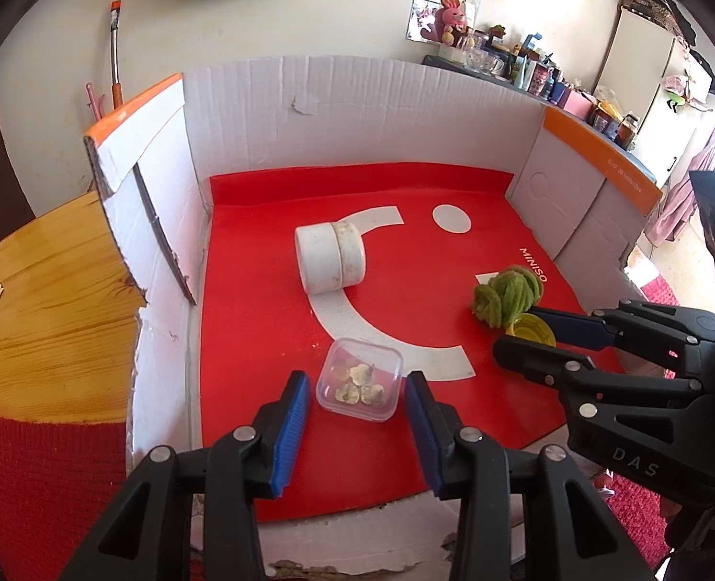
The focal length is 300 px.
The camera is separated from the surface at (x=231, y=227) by 7in.
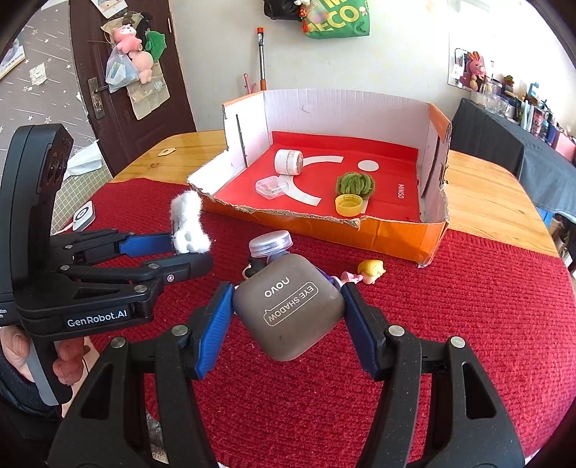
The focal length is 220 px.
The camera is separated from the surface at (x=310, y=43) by 36in.
